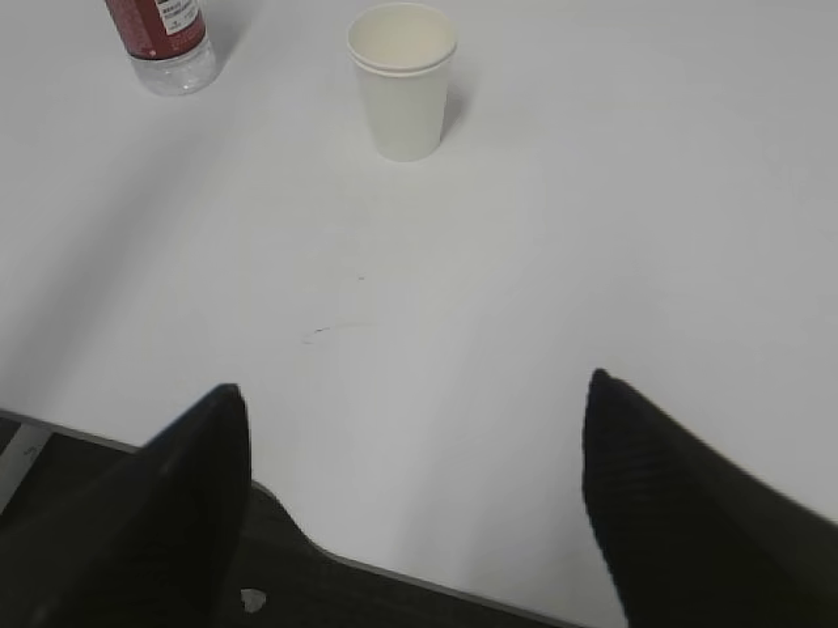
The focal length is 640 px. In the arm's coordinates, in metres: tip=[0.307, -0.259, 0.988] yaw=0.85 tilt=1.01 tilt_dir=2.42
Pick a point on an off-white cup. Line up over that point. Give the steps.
Off-white cup: at (402, 45)
Where the gripper would land: (415, 604)
Gap right in the image: about -0.002 m
Gap up in the image: about 0.352 m
Image right, in the arm's axes = (cos(yaw), sin(yaw)) = (cos(0.85), sin(0.85)) = (0.660, 0.751)
Image up, in the arm's axes = (-sin(yaw), cos(yaw)) = (-0.751, 0.660)
Move = gap right * image right + gap up * image up = -0.002 * (0.660, 0.751) + 0.352 * (-0.751, 0.660) = (-0.266, 0.231) m
New position = tip + move = (0.307, -0.259) + (-0.266, 0.231) = (0.041, -0.028) m
Length of the move = sqrt((-0.266)^2 + 0.231^2) = 0.352 m
Lined up already (within 0.02 m)? 0.352 >= 0.02, so no
